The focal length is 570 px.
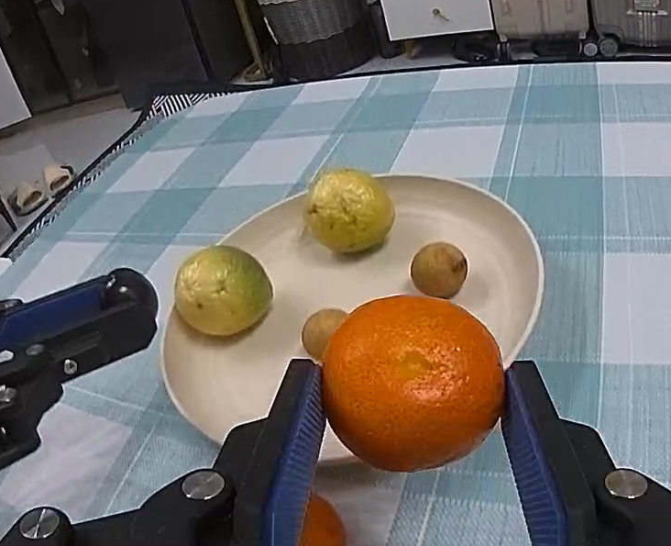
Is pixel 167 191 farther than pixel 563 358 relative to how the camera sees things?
Yes

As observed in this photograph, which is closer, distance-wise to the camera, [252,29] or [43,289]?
[43,289]

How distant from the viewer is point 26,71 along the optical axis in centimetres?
285.9

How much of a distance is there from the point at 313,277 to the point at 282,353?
6.1cm

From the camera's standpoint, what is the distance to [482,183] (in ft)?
1.240

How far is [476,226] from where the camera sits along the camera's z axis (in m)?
0.325

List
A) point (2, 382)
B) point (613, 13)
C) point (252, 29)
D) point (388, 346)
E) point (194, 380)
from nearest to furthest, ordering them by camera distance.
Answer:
point (388, 346), point (2, 382), point (194, 380), point (613, 13), point (252, 29)

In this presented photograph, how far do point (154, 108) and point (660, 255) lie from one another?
237.9 cm

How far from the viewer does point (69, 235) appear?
507mm

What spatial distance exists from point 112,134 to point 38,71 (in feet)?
3.309

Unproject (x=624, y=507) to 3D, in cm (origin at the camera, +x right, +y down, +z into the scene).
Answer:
(4.0, 3.5, 6.8)

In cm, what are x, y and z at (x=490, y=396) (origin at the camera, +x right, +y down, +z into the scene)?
(3.3, 2.7, 11.5)

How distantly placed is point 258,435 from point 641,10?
1.900 metres

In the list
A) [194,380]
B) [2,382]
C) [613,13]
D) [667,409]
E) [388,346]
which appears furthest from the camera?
[613,13]

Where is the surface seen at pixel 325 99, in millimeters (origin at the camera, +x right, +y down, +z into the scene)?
(-12, -179, 566)

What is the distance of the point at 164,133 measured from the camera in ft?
2.083

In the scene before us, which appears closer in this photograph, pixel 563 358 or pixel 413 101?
pixel 563 358

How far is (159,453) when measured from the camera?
280mm

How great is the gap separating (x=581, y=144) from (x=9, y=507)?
1.504 ft

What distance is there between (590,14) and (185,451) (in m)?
1.860

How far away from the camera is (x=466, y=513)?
212 mm

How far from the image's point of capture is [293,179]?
1.492 ft

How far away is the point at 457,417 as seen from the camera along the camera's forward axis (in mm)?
112
